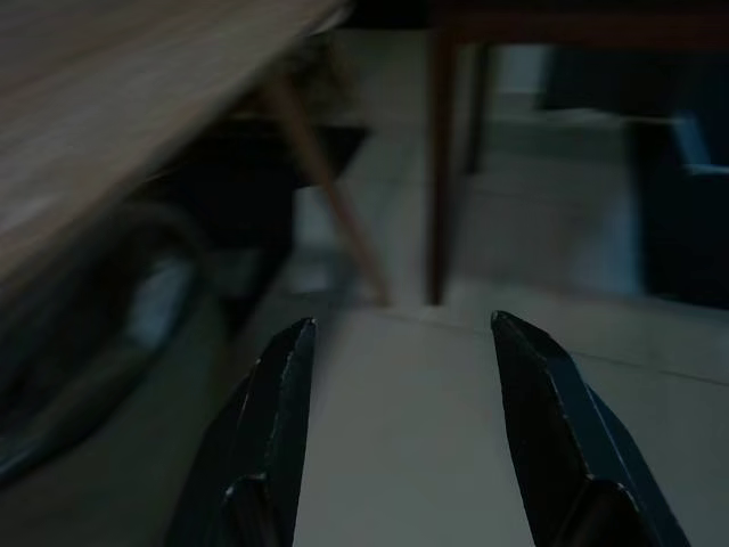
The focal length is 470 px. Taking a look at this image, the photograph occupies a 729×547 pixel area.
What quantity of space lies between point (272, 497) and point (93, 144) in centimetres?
37.1

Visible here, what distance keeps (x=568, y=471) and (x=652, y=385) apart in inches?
39.19

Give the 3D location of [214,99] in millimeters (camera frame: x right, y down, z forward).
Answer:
(-140, -158, 425)

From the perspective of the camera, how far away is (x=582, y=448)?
0.07 m

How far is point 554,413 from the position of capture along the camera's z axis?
0.07 meters

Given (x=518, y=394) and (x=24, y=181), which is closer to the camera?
(x=518, y=394)

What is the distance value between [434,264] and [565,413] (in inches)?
36.42

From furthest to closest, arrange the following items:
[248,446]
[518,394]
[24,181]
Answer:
[24,181] → [518,394] → [248,446]

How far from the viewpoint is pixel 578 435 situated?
0.227ft

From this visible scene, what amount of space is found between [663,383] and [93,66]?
3.467 feet

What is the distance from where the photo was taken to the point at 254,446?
69 mm

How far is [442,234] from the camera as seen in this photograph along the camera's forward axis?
929 millimetres

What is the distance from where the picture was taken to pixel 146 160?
35.3cm

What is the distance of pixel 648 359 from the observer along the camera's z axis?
938mm

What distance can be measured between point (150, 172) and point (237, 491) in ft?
1.15

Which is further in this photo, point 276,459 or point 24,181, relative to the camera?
point 24,181

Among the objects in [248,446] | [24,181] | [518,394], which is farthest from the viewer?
[24,181]

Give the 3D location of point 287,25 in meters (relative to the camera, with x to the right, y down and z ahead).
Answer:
(-0.089, -0.276, 0.518)

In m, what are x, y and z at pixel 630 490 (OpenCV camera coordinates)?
(0.035, 0.029, 0.062)

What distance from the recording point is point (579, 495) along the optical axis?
66 millimetres

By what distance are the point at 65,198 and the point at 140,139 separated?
77 mm

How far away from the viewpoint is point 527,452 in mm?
85
